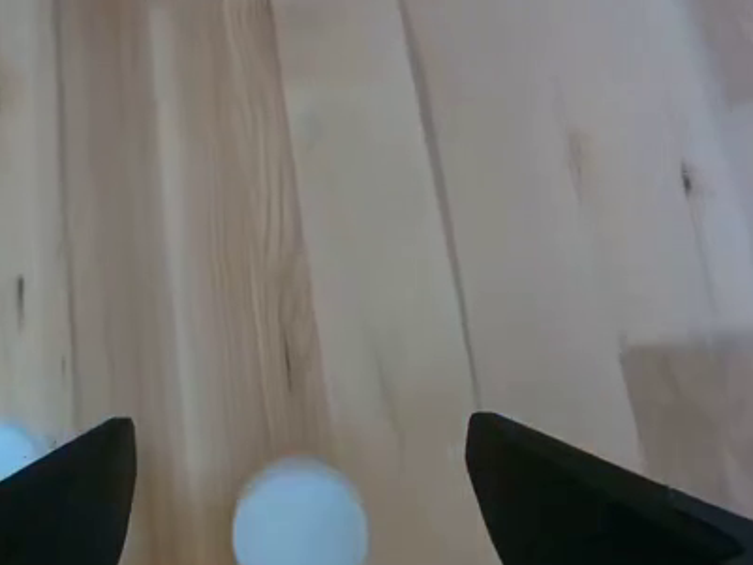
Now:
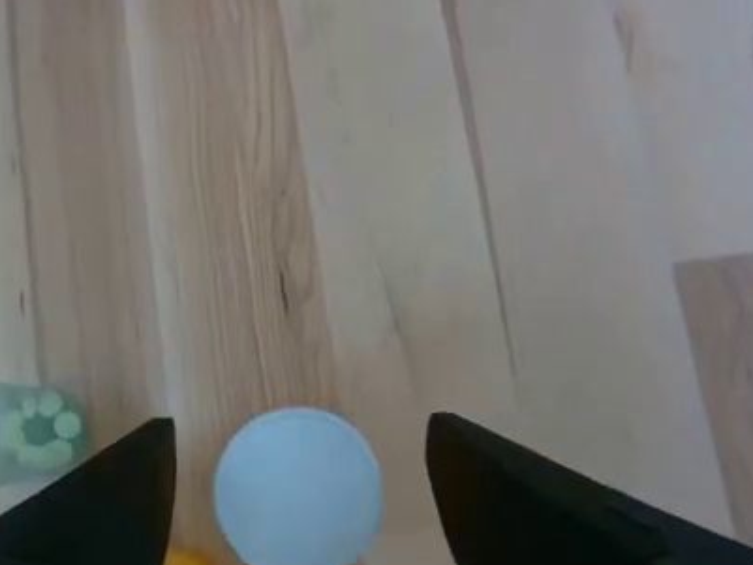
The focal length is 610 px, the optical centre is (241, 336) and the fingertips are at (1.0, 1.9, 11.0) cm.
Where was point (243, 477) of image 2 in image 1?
[254, 518]
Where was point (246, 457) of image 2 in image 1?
[257, 502]
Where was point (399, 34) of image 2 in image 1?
[386, 145]
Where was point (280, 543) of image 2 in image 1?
out of view
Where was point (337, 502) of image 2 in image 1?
[331, 536]
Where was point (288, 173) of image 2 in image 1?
[293, 262]
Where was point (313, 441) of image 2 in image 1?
[313, 489]
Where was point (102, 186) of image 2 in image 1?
[134, 270]
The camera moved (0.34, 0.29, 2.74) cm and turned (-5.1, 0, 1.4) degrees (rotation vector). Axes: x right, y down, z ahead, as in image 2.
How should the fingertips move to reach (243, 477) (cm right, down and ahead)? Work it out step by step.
Match in image 1: (254, 518)
Lens distortion: small
Without the rotation = (254, 518) rotated by (5.1, 0, -1.4) degrees = (257, 460)
Parallax in y = 460 - 477 = -17 px
Pixels from centre = 460 - 336 = 124 px
Depth = (focal length * move down - pixels from centre * move ahead) / parallax = (610 * 0.29 - 124 * 2.74) / (-17) = (176.9 - 339.76) / (-17) = -162.86 / (-17) = 9.6 cm
Right of the camera = (x - centre x) * depth / focal length = (243 - 241) * 9.6 / 610 = 0.0 cm
Down from the camera = (y - centre y) * depth / focal length = (477 - 336) * 9.6 / 610 = 2.2 cm
Offset = (right, down, depth) - fingertips = (0.0, 2.2, 9.6) - (1.0, 1.9, 11.0) = (-1.0, 0.3, -1.4) cm
Would closing now pinch that exact spot? yes
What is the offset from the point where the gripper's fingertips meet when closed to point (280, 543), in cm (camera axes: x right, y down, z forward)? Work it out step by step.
Match in image 1: out of view, so can't triangulate
Depth: about 9.2 cm
Right of the camera = (x - centre x) * depth / focal length = (280 - 241) * 9.2 / 610 = 0.6 cm
Down from the camera = (y - centre y) * depth / focal length = (543 - 336) * 9.2 / 610 = 3.1 cm
Offset = (right, down, depth) - fingertips = (0.6, 3.1, 9.2) - (1.0, 1.9, 11.0) = (-0.4, 1.2, -1.8) cm
Would closing now pinch that exact spot? yes
